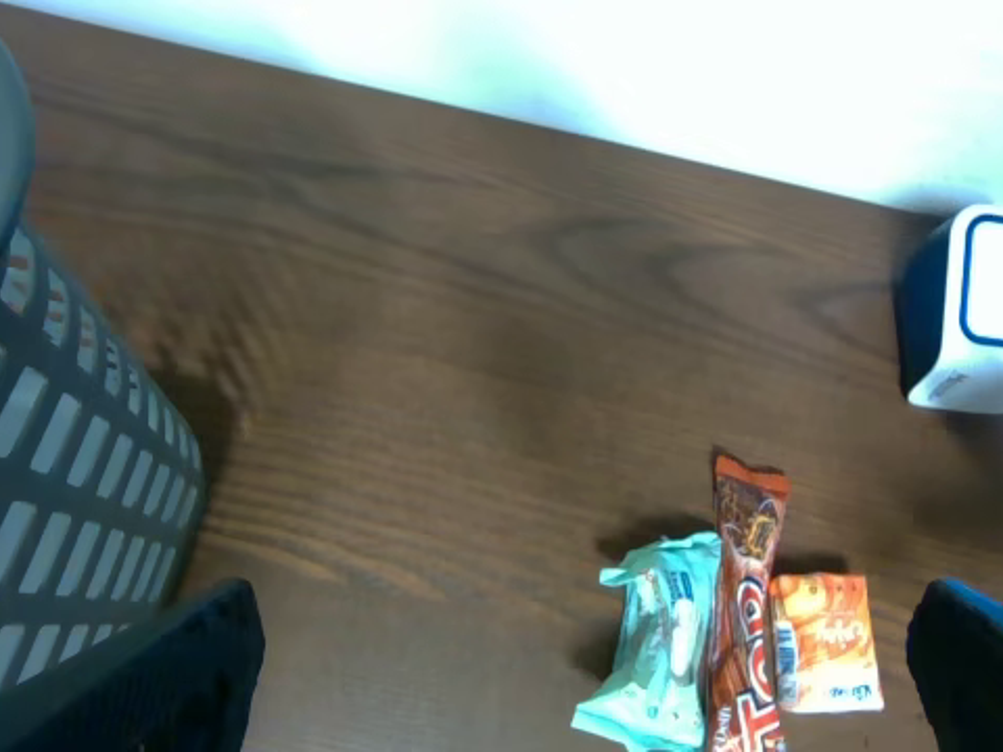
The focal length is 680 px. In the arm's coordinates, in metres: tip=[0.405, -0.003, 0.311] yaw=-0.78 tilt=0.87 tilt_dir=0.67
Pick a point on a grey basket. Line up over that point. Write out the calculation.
Grey basket: pixel (57, 460)
Going straight down, the gripper lands at: (494, 652)
Offset right in the picture ≈ -0.156 m
Offset up in the picture ≈ 0.054 m
Picture right, in the arm's axes = (cos(yaw), sin(yaw)) = (cos(-0.78), sin(-0.78)) = (0.711, -0.703)
Picture up, in the arm's axes = (-sin(yaw), cos(yaw)) = (0.703, 0.711)
Move = offset right * picture right + offset up * picture up = -0.156 * (0.711, -0.703) + 0.054 * (0.703, 0.711) = (-0.073, 0.148) m
Target = tip + move = (0.405, -0.003) + (-0.073, 0.148) = (0.332, 0.145) m
Length of the move = sqrt((-0.073)^2 + 0.148^2) = 0.165 m
Lined up already (within 0.02 m)? 0.165 >= 0.02, so no
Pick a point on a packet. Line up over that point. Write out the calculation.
Packet: pixel (642, 711)
Going straight down, the gripper lands at: (494, 652)
Offset right in the picture ≈ 0.077 m
Offset up in the picture ≈ -0.028 m
Picture right, in the arm's axes = (cos(yaw), sin(yaw)) = (cos(-0.78), sin(-0.78)) = (0.711, -0.703)
Picture up, in the arm's axes = (-sin(yaw), cos(yaw)) = (0.703, 0.711)
Move = offset right * picture right + offset up * picture up = 0.077 * (0.711, -0.703) + (-0.028) * (0.703, 0.711) = (0.035, -0.074) m
Target = tip + move = (0.405, -0.003) + (0.035, -0.074) = (0.440, -0.077) m
Length of the move = sqrt(0.035^2 + (-0.074)^2) = 0.082 m
Lined up already (within 0.02 m)? 0.082 >= 0.02, so no
